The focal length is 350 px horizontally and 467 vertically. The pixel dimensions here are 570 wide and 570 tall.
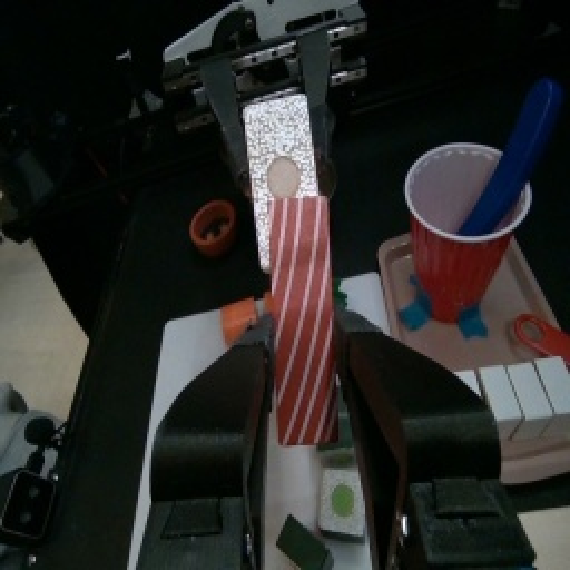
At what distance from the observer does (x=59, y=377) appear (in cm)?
144.0

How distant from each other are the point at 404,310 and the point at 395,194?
156 millimetres

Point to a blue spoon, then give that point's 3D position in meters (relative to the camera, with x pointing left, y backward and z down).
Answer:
(531,145), at (-0.187, -0.265, -0.079)

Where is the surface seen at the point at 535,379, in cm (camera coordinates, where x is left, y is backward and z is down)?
(-20.2, -28.1, 5.9)

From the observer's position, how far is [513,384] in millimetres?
281

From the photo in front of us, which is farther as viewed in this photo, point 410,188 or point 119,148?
point 119,148

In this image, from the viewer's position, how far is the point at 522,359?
1.061ft

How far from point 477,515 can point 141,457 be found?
358 millimetres

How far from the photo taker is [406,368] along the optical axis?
0.302ft

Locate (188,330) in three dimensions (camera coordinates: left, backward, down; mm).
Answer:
(122, -430, 44)

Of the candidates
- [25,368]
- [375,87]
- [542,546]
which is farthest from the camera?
[25,368]

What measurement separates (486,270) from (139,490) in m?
0.36

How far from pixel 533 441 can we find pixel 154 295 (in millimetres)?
438

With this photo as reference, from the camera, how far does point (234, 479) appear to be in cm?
7.0

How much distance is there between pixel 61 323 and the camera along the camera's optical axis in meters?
1.61

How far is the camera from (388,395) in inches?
3.23

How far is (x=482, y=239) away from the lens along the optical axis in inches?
10.66

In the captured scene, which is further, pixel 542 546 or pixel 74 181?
pixel 74 181
